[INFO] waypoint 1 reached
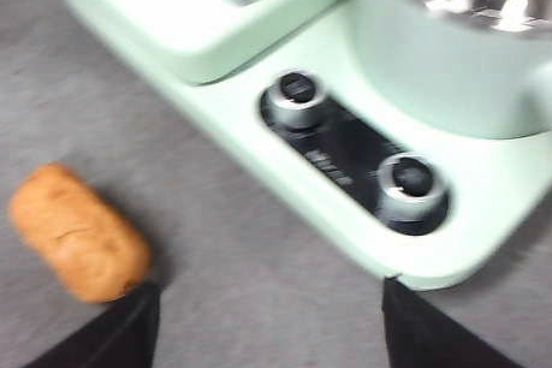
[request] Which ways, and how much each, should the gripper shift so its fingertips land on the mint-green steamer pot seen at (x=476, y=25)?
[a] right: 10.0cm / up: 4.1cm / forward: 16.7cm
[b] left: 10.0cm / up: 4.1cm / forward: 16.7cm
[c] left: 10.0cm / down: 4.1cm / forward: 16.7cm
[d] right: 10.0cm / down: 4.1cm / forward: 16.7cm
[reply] [a]
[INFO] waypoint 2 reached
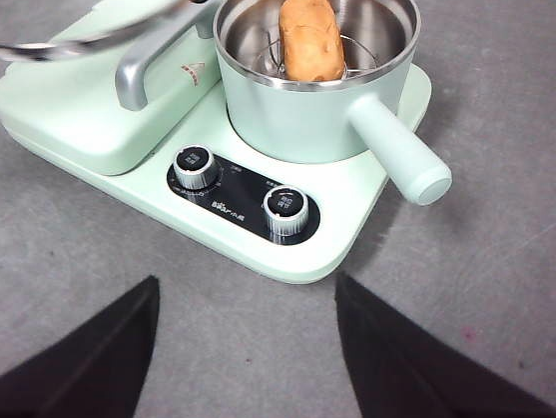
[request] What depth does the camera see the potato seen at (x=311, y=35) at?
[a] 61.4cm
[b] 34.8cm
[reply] [b]
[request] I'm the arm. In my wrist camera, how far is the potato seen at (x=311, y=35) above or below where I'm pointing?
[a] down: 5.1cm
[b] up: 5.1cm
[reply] [b]
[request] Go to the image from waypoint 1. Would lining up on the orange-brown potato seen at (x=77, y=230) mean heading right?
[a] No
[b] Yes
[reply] [a]
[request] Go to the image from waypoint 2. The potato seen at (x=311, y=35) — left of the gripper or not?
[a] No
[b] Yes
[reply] [a]
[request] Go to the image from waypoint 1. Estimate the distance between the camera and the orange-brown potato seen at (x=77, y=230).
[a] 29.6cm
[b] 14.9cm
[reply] [a]
